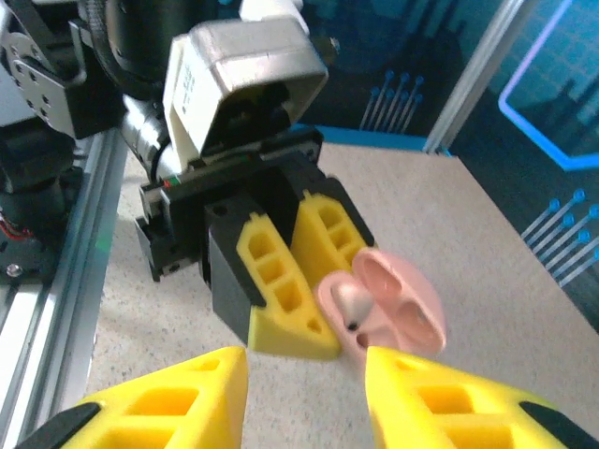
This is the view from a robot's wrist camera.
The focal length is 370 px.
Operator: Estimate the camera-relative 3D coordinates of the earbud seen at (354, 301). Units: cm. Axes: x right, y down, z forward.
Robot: (2.0, 2.8, 14.1)
